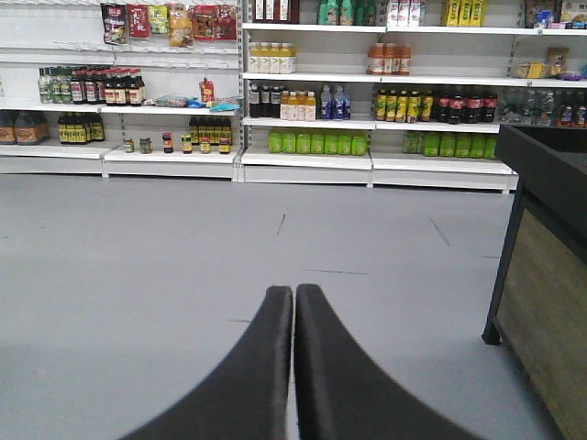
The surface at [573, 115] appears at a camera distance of 2.858 m.
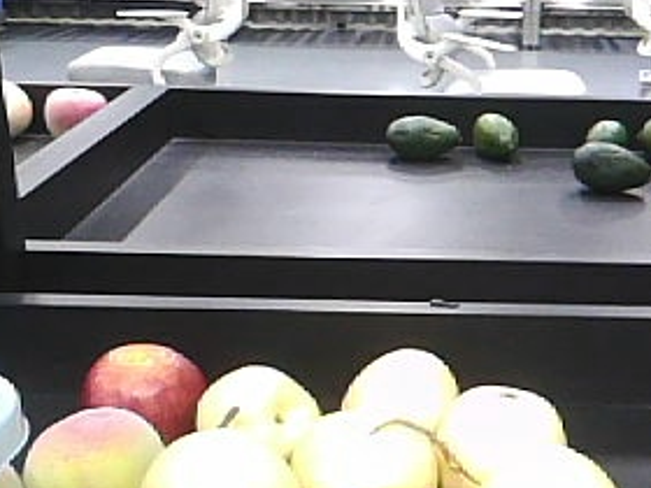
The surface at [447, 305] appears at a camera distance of 0.821 m.
